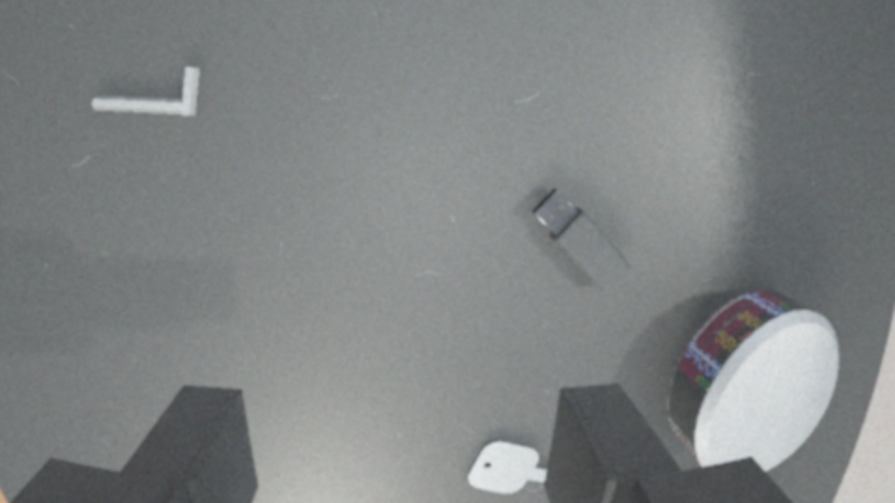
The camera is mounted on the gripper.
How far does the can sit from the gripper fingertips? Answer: Around 16.2 cm.
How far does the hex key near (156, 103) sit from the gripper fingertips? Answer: Around 14.6 cm.
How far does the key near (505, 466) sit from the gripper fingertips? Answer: Around 14.1 cm.
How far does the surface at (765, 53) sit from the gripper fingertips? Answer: Around 21.0 cm.
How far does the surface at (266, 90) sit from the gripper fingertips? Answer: Around 13.1 cm.
